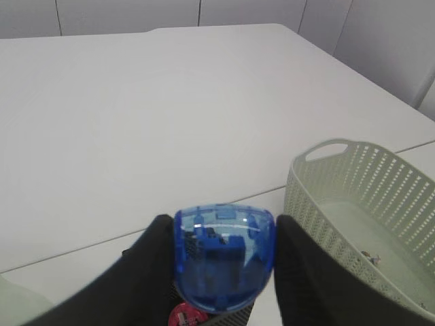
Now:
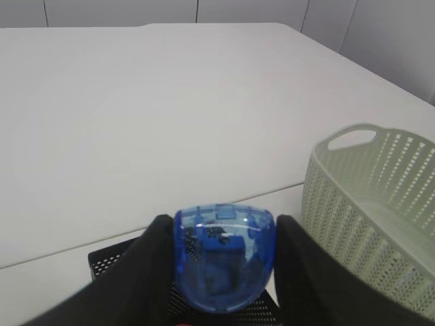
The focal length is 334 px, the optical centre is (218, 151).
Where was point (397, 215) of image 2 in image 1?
[366, 213]
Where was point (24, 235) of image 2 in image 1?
[60, 231]
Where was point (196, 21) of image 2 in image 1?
[198, 23]
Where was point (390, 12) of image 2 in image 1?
[380, 18]
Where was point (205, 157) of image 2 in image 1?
[205, 162]
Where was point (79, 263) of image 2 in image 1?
[105, 253]
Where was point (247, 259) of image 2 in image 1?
moved
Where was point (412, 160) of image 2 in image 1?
[378, 167]
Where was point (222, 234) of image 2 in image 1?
moved
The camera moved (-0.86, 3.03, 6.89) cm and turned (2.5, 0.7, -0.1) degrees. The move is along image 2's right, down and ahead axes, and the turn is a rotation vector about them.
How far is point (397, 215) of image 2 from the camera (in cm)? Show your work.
Same point in image 1: (366, 213)
Lens distortion: small
Without the rotation = (366, 213) rotated by (-2.5, -0.7, 0.1) degrees = (362, 228)
Parallax in x = 362 - 397 = -35 px
Pixels from centre = 362 - 218 = 144 px
Depth = (focal length · move right - pixels from centre · move ahead) / parallax = (334 · (-0.86) - 144 · 6.89) / (-35) = (-287.24 - 992.16) / (-35) = -1279.4 / (-35) = 36.6 cm
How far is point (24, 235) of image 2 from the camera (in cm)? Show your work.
Same point in image 1: (60, 231)
Lens distortion: small
Without the rotation = (60, 231) rotated by (-2.5, -0.7, 0.1) degrees = (53, 247)
Parallax in x = 53 - 24 = 29 px
Pixels from centre = 53 - 218 = -165 px
Depth = (focal length · move right - pixels from centre · move ahead) / parallax = (334 · (-0.86) - (-165) · 6.89) / 29 = (-287.24 - (-1136.85)) / 29 = 849.61 / 29 = 29.3 cm
